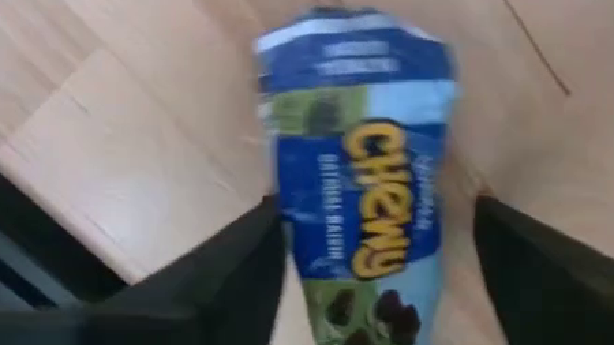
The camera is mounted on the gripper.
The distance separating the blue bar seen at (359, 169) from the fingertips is 33 mm.
